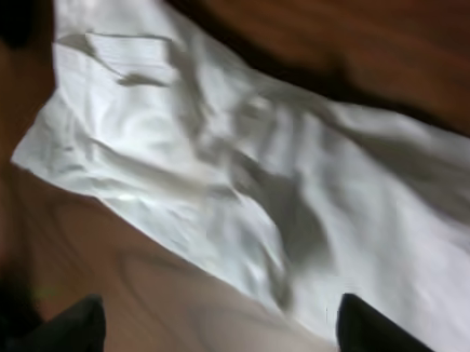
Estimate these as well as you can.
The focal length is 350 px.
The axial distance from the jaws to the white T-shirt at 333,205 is 11.1 cm.
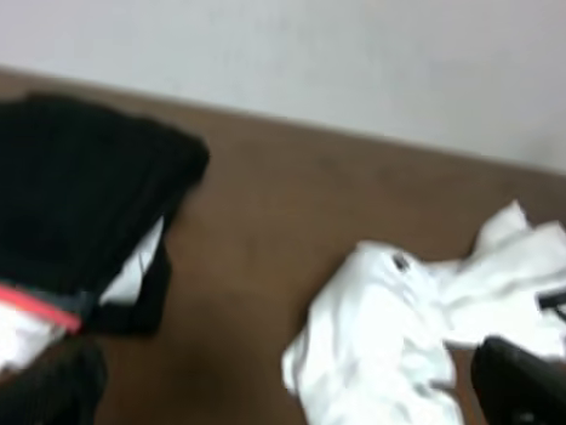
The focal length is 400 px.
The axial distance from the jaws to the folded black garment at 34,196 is 19.4 cm.
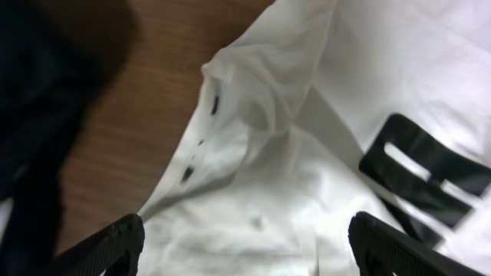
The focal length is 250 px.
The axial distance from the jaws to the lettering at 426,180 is 7.9 cm.
